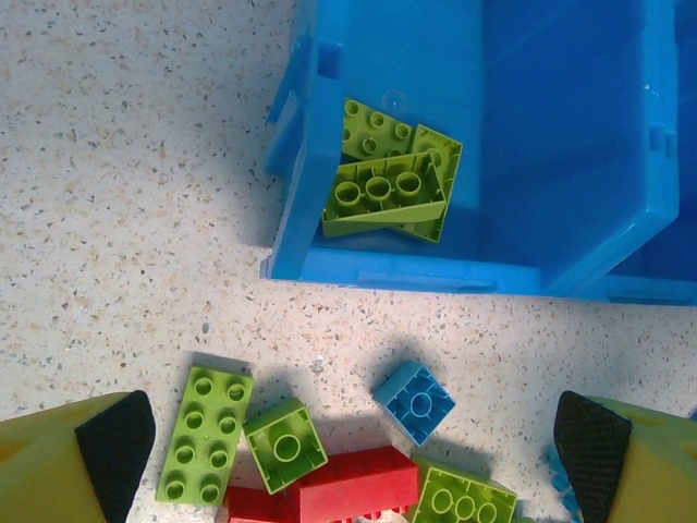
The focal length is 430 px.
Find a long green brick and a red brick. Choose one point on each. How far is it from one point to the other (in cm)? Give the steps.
Long green brick: pixel (204, 435), depth ≈ 20.4 cm
Red brick: pixel (339, 491), depth ≈ 20.3 cm
Offset across the image ≈ 7.1 cm
Depth offset = 20.4 − 20.3 = 0.1 cm
Straight-line distance = √(offset across the image² + depth offset²) = √(7.1² + 0.1²) = 7.1 cm
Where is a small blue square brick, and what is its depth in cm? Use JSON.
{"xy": [414, 402], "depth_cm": 23.8}
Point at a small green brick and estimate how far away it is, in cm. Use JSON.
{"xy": [285, 441], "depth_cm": 21.2}
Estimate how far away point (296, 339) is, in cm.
23.3
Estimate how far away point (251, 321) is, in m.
0.23
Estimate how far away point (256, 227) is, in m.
0.23
